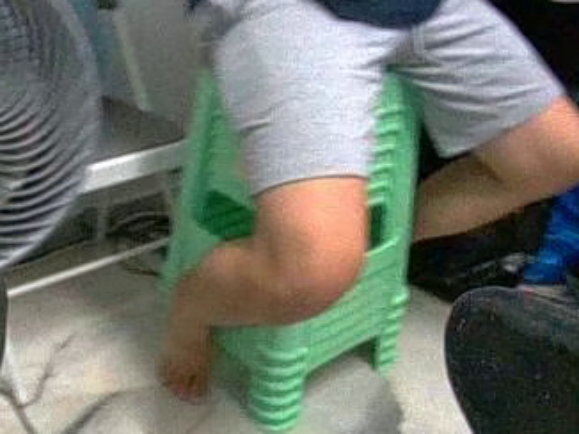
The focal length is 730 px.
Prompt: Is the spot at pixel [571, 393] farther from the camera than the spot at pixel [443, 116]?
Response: no

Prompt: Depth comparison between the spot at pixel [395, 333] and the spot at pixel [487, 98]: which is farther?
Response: spot at pixel [395, 333]

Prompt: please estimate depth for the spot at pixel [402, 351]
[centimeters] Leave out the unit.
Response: 134.1

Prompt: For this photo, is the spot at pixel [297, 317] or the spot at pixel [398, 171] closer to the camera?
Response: spot at pixel [297, 317]

